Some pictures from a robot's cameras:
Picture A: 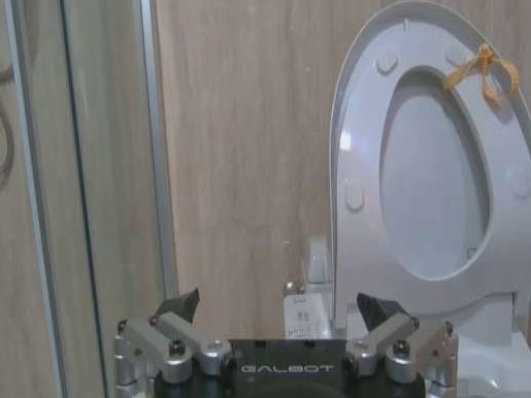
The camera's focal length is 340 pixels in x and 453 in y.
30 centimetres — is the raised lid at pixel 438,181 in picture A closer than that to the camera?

no

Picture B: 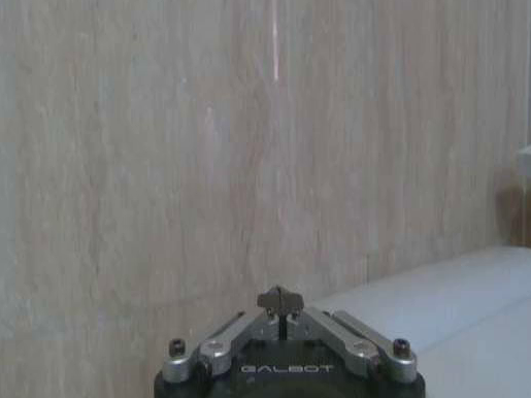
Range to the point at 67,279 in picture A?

roughly 61.2 centimetres

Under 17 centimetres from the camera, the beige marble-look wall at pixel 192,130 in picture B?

no

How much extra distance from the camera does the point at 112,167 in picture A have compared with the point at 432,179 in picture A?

roughly 10.9 centimetres

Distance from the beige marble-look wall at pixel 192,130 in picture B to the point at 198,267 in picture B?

roughly 12.3 centimetres

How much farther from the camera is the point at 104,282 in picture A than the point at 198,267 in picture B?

26.4 centimetres

